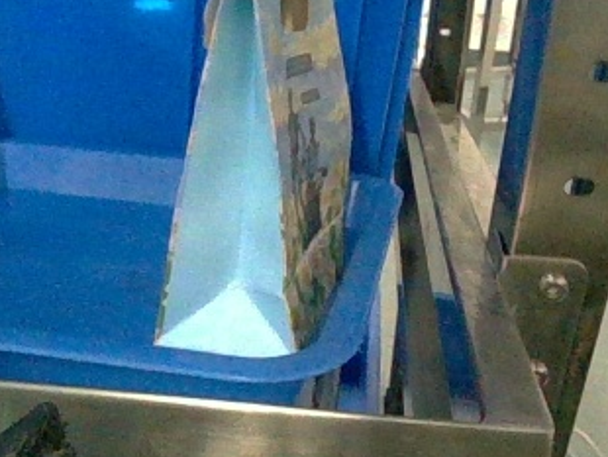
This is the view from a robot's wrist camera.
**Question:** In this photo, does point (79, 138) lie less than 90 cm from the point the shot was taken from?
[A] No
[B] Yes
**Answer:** [B] Yes

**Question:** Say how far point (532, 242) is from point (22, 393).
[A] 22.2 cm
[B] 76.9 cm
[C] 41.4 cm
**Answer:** [A] 22.2 cm

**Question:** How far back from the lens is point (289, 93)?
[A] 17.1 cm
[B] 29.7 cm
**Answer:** [B] 29.7 cm

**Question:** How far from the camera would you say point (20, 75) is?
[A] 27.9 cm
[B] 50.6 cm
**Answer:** [B] 50.6 cm

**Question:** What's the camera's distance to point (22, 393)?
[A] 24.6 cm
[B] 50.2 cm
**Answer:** [A] 24.6 cm

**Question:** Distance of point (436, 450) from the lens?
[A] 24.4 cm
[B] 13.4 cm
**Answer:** [A] 24.4 cm

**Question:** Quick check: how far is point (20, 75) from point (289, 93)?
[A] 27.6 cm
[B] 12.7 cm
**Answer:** [A] 27.6 cm

